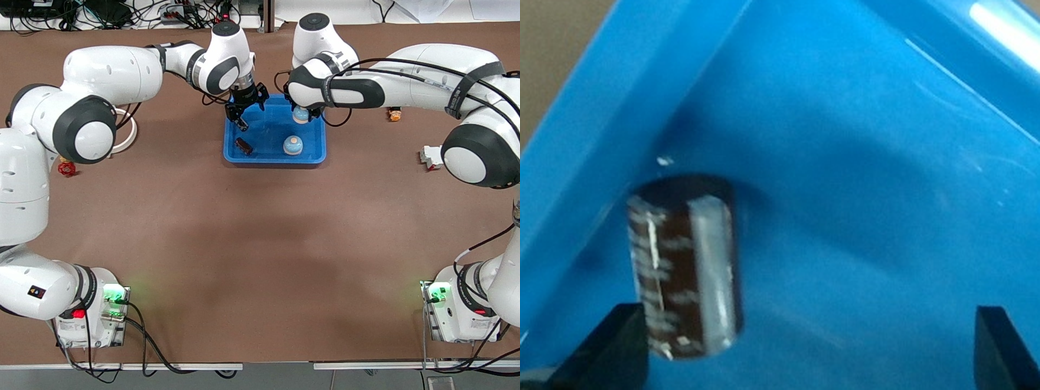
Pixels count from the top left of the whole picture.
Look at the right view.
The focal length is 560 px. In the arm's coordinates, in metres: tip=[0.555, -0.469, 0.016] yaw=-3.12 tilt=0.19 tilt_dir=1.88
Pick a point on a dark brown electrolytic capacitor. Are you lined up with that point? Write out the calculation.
Dark brown electrolytic capacitor: at (683, 268)
Where the gripper would land: (810, 297)
Gap right in the picture ~ -0.032 m
Gap up in the picture ~ 0.030 m
Picture right, in the arm's axes = (cos(yaw), sin(yaw)) = (cos(-3.12), sin(-3.12)) = (-1.000, -0.022)
Picture up, in the arm's axes = (-sin(yaw), cos(yaw)) = (0.022, -1.000)
Move = gap right * picture right + gap up * picture up = -0.032 * (-1.000, -0.022) + 0.030 * (0.022, -1.000) = (0.033, -0.029) m
New position = tip + move = (0.555, -0.469) + (0.033, -0.029) = (0.588, -0.498) m
Length of the move = sqrt(0.033**2 + (-0.029)**2) = 0.044 m
Lined up (within 0.02 m)? 0.044 >= 0.02, so no
